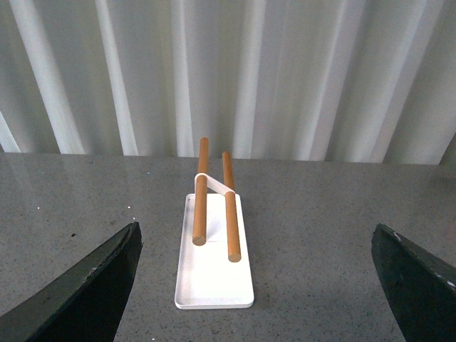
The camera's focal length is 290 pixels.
Aim at the white tray near (211, 281) image vertical direction: Down
the white tray near (211, 281) left/right of gripper: Left
forward distance from the gripper tips along the gripper's axis to the white tray near (211, 281): 19.7 cm
